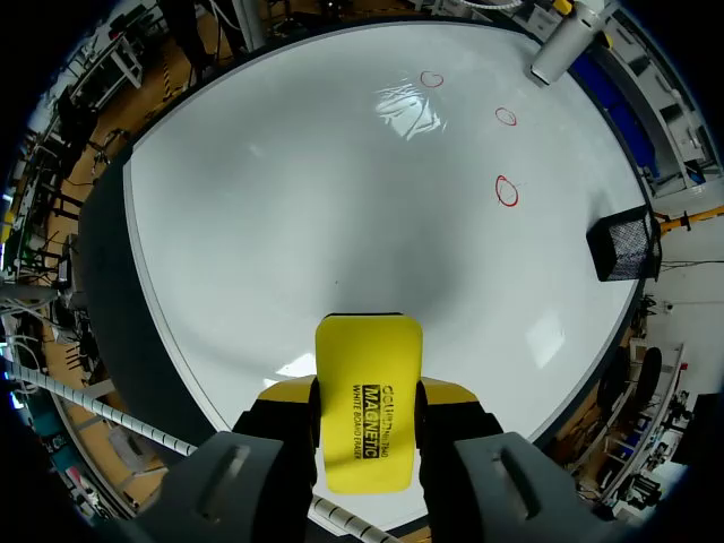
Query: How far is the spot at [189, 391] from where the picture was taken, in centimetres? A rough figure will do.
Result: approximately 16 centimetres
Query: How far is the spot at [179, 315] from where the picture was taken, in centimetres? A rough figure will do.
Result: approximately 16 centimetres
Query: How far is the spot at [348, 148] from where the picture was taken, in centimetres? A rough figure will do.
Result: approximately 18 centimetres
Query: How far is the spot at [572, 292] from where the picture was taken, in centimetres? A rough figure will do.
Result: approximately 20 centimetres
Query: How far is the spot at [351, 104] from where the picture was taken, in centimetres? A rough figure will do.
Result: approximately 19 centimetres
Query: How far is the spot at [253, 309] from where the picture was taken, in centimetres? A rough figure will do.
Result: approximately 17 centimetres
